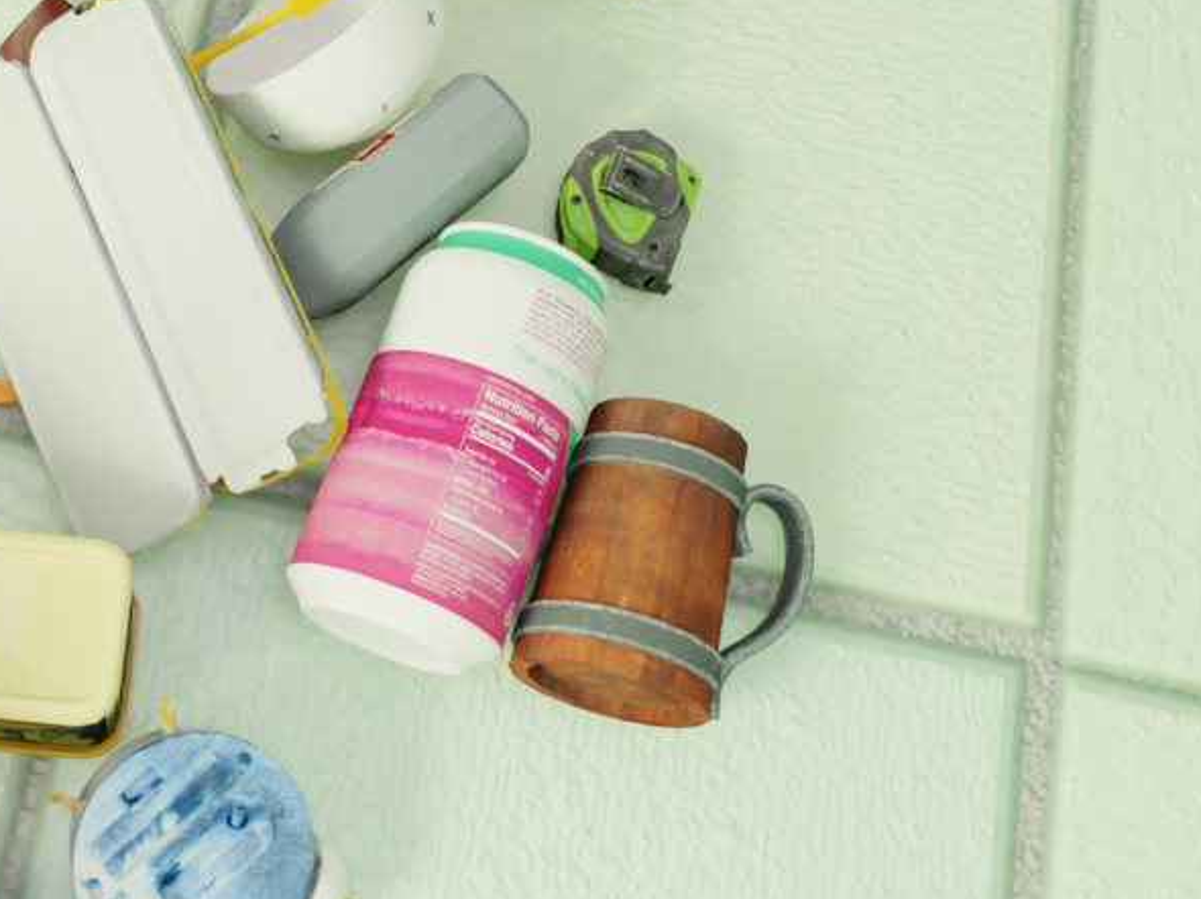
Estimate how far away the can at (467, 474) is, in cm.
74.3
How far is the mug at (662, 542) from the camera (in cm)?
74.7
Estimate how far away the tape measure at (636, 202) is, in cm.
81.7
